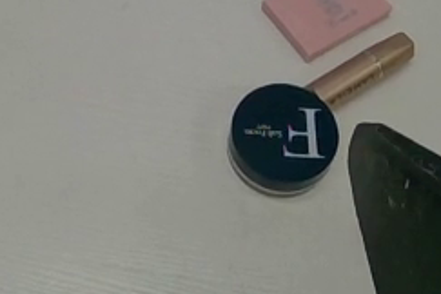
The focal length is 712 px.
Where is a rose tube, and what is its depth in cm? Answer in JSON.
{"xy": [361, 68], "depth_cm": 44.4}
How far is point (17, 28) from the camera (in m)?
0.474
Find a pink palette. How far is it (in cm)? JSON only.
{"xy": [327, 6], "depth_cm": 48.0}
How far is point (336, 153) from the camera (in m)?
0.409
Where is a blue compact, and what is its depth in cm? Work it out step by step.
Location: (285, 133)
Endpoints: (284, 84), (284, 195)
Size in the image = 195 - 84 = 111 px
Physical size: about 6.5 cm
Depth = focal length * physical size / size in the image = 712 * 6.5 / 111 = 41.7 cm
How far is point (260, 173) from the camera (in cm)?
40.1
